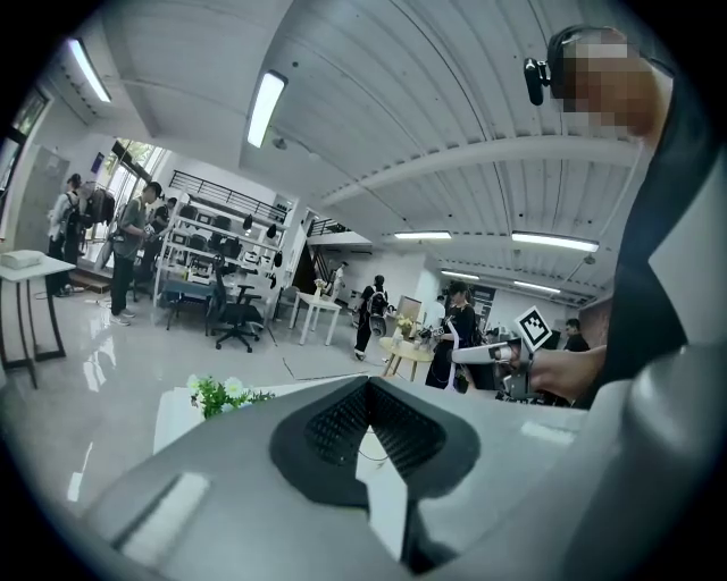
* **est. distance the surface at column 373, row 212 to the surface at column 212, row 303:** 10.8 ft
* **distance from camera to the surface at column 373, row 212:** 11.5 ft
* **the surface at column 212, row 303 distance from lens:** 5.4 ft
